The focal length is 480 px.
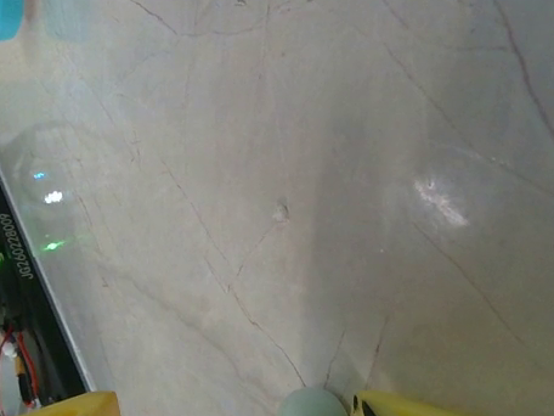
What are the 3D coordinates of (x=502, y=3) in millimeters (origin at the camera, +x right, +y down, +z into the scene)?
(30, -27, 68)

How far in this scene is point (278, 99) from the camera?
10.0cm

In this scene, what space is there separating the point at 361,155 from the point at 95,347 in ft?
0.581

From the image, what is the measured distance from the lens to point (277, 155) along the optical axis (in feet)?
0.339

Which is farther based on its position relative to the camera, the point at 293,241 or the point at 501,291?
the point at 293,241

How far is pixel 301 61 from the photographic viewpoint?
94 mm

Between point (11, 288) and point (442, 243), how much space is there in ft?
0.853

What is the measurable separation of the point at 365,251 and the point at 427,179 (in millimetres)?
19

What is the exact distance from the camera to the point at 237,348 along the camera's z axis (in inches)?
5.04

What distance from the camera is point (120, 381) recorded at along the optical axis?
0.649 feet

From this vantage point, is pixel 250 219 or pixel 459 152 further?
pixel 250 219

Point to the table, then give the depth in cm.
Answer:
(355, 125), 8.8 cm

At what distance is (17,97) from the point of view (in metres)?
0.225

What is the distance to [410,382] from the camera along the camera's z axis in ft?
0.292

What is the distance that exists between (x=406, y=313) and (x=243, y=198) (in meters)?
0.046

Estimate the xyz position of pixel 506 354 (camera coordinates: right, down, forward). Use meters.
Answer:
(0.035, 0.023, 0.075)

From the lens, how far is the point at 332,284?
9.9cm

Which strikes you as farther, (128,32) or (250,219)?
(128,32)
